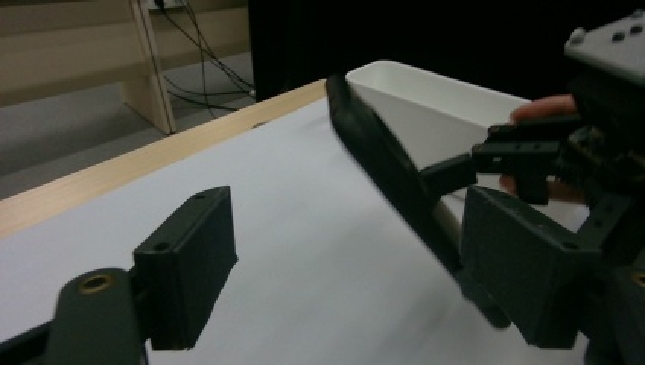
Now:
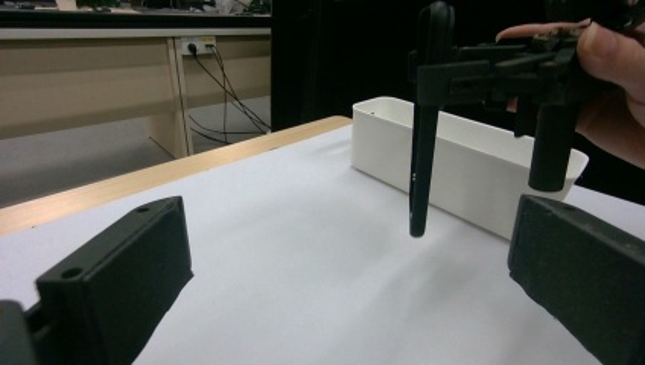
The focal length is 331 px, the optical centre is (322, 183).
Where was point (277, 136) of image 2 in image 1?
[264, 106]
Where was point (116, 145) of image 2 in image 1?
[89, 114]
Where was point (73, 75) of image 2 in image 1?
[24, 38]
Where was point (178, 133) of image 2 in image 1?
[155, 99]
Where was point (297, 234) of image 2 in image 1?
[291, 237]
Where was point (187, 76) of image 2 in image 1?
[157, 34]
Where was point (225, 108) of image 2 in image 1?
[203, 68]
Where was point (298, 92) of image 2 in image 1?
[281, 47]
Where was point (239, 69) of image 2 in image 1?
[214, 23]
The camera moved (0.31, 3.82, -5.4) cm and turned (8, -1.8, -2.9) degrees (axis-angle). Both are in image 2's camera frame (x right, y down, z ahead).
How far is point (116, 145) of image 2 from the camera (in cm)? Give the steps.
Match in image 1: (89, 114)
Lens distortion: small
Corrected for the turn = (89, 114) rotated by (-8, 1.8, 2.9) degrees = (111, 151)
Shift in y = 151 - 145 = 6 px, too small to triangulate
Estimated depth ~ 197.6 cm
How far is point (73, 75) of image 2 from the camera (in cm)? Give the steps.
Match in image 1: (24, 38)
Lens distortion: small
Corrected for the turn = (24, 38) rotated by (-8, 1.8, 2.9) degrees = (63, 80)
Shift in x = 63 - 73 = -10 px
Pixels from centre = 63 - 322 = -259 px
Depth = (focal length * move right - pixels from centre * move ahead) / shift = (331 * 0.31 - (-259) * (-5.4)) / (-10) = (102.61 - 1398.6) / (-10) = -1295.99 / (-10) = 129.6 cm
